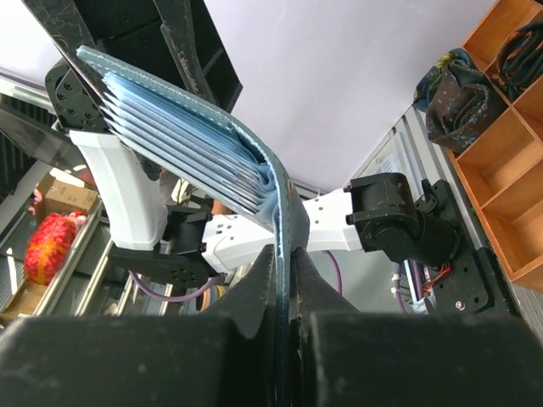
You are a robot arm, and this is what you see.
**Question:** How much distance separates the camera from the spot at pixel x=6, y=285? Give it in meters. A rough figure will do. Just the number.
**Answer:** 3.62

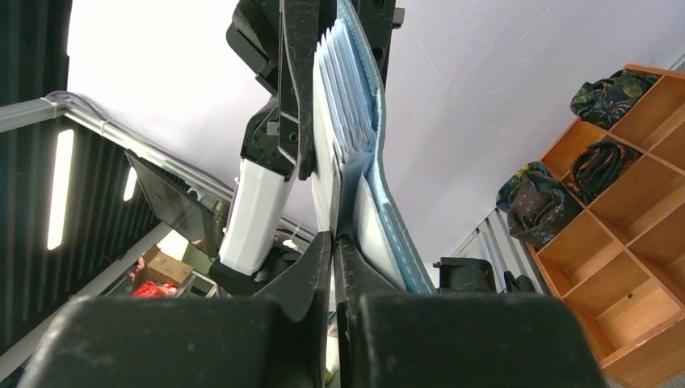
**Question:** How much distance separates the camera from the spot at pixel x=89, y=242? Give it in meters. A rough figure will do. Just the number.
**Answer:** 3.49

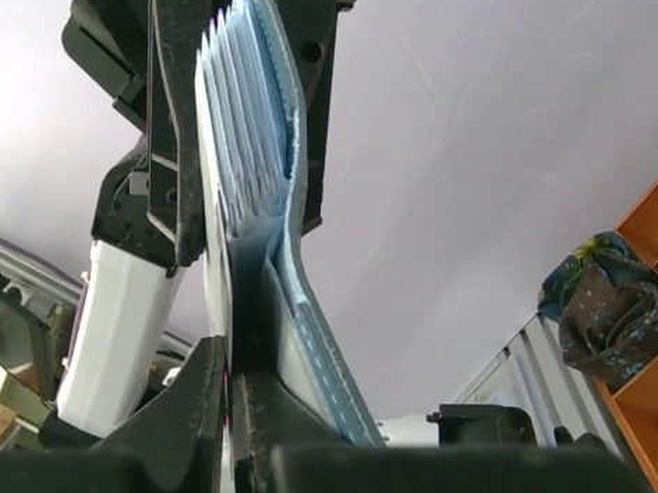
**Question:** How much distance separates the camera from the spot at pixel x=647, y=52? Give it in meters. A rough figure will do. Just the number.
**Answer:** 0.62

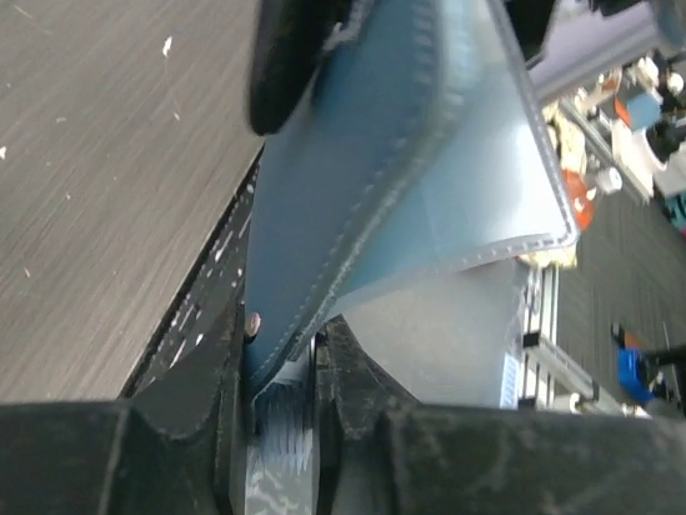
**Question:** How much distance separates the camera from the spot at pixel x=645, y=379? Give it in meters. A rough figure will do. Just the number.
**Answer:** 3.30

